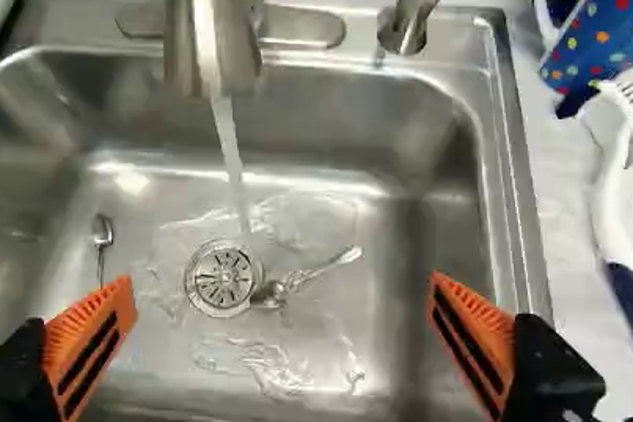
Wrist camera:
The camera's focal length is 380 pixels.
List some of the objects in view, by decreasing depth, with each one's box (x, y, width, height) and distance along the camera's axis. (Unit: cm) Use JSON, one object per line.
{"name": "metal spoon", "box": [91, 213, 22, 74], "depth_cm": 55.7}
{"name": "metal sink strainer", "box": [184, 240, 78, 78], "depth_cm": 54.1}
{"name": "metal spoon", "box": [251, 245, 112, 64], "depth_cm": 52.8}

